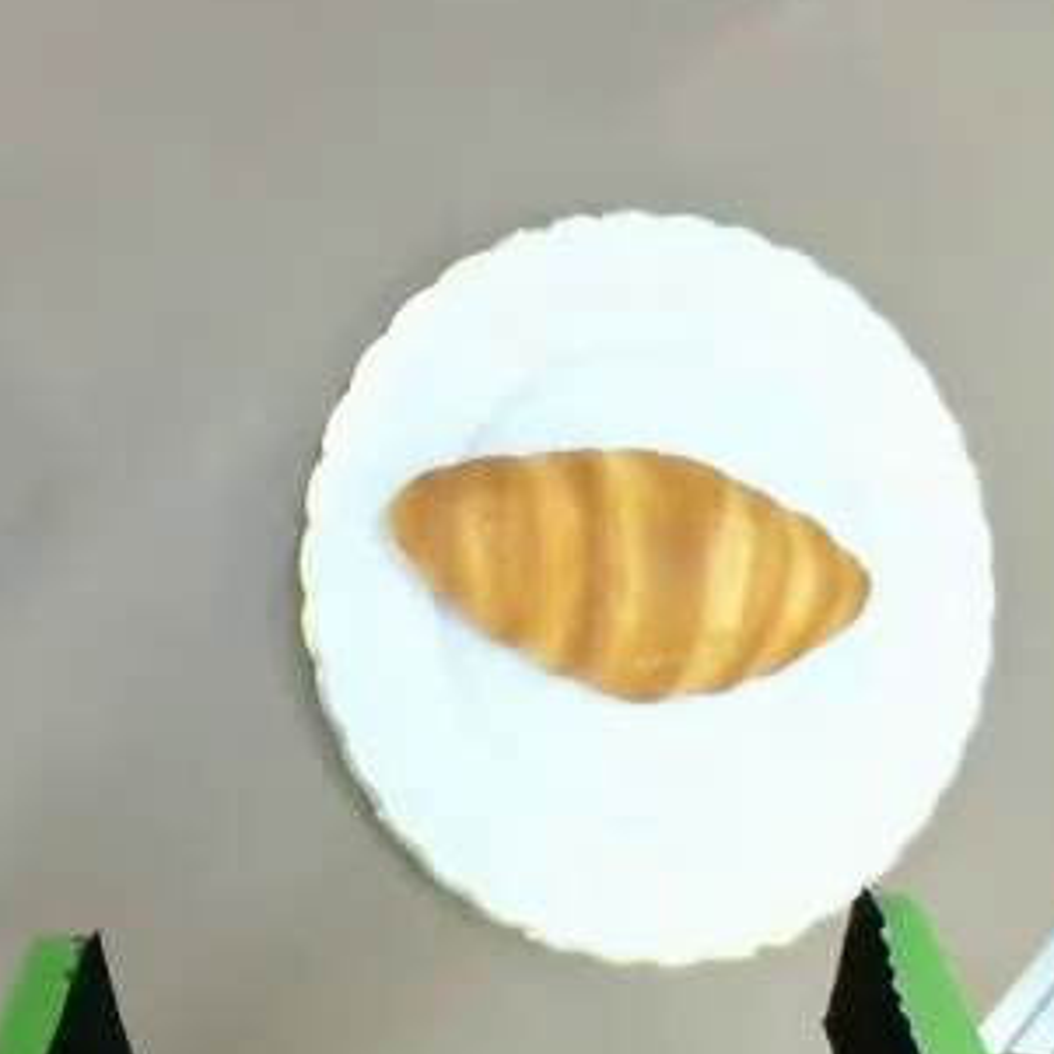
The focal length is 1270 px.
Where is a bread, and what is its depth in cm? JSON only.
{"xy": [632, 569], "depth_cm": 33.3}
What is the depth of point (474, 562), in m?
0.337
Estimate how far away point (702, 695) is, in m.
0.352
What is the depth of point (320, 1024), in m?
0.352
